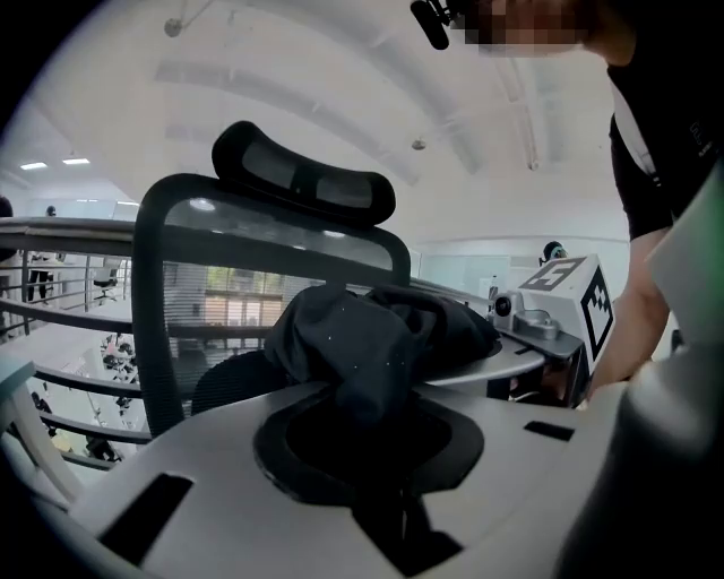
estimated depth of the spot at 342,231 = 0.34 metres.
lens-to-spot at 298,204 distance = 0.28 metres.
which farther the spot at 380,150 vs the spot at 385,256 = The spot at 380,150.
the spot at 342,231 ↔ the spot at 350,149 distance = 3.65 metres.
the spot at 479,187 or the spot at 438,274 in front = The spot at 479,187.
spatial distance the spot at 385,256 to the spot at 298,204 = 0.22 metres.
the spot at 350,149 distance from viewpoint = 2.84 metres.
